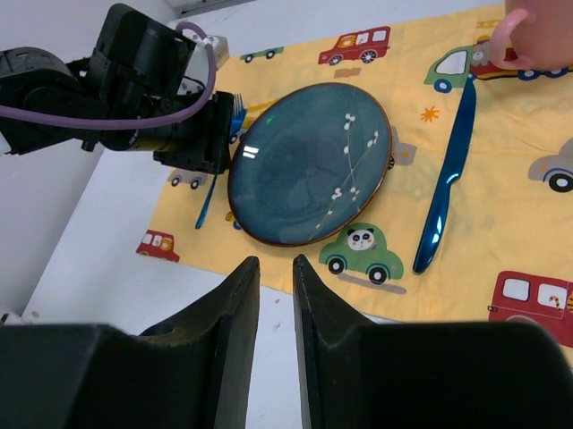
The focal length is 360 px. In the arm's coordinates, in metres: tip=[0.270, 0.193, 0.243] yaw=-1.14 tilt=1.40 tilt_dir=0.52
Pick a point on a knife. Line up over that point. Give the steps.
Knife: at (445, 183)
Where the gripper would land: (405, 338)
Error right in the picture ≈ 0.064 m
Error up in the picture ≈ 0.135 m
Picture right, in the arm's axes = (cos(yaw), sin(yaw)) = (cos(-1.14), sin(-1.14)) = (0.418, -0.909)
Picture up, in the arm's axes = (-sin(yaw), cos(yaw)) = (0.909, 0.418)
Move = error right × picture right + error up × picture up = 0.064 × (0.418, -0.909) + 0.135 × (0.909, 0.418) = (0.149, -0.002) m
Goal = tip + move = (0.270, 0.193) + (0.149, -0.002) = (0.419, 0.191) m
Distance to move = √(0.149² + (-0.002)²) = 0.149 m
Lined up already (within 0.02 m)? 0.149 ≥ 0.02, so no
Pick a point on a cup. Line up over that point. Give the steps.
Cup: at (537, 31)
Where the gripper would land: (405, 338)
Error right in the picture ≈ 0.163 m
Error up in the picture ≈ 0.214 m
Picture right, in the arm's axes = (cos(yaw), sin(yaw)) = (cos(-1.14), sin(-1.14)) = (0.418, -0.909)
Picture up, in the arm's axes = (-sin(yaw), cos(yaw)) = (0.909, 0.418)
Move = error right × picture right + error up × picture up = 0.163 × (0.418, -0.909) + 0.214 × (0.909, 0.418) = (0.263, -0.059) m
Goal = tip + move = (0.270, 0.193) + (0.263, -0.059) = (0.533, 0.134) m
Distance to move = √(0.263² + (-0.059)²) = 0.270 m
Lined up already (within 0.02 m)? 0.270 ≥ 0.02, so no
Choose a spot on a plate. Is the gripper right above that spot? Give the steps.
Plate: at (309, 165)
Where the gripper would land: (405, 338)
Error right in the picture ≈ -0.075 m
Error up in the picture ≈ 0.205 m
Picture right, in the arm's axes = (cos(yaw), sin(yaw)) = (cos(-1.14), sin(-1.14)) = (0.418, -0.909)
Picture up, in the arm's axes = (-sin(yaw), cos(yaw)) = (0.909, 0.418)
Move = error right × picture right + error up × picture up = -0.075 × (0.418, -0.909) + 0.205 × (0.909, 0.418) = (0.155, 0.154) m
Goal = tip + move = (0.270, 0.193) + (0.155, 0.154) = (0.425, 0.347) m
Distance to move = √(0.155² + 0.154²) = 0.218 m
Lined up (within 0.02 m)? 0.218 ≥ 0.02, so no
